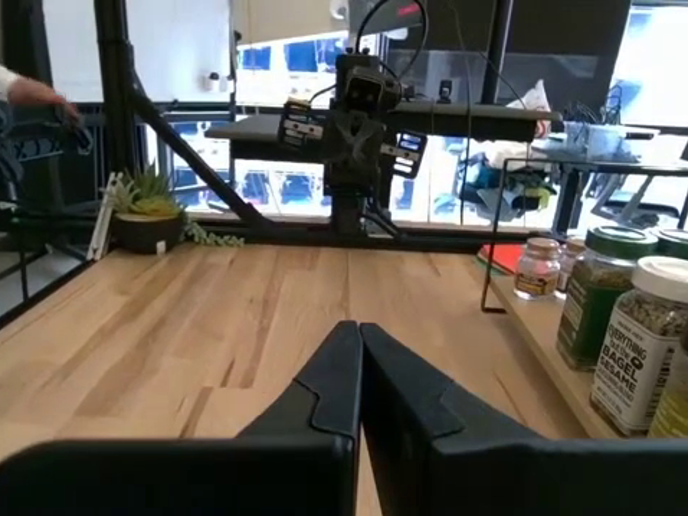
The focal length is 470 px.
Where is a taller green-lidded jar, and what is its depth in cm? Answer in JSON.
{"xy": [618, 245], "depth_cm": 32.4}
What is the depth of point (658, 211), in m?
2.56
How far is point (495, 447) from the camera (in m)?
0.04
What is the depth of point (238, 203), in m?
0.75
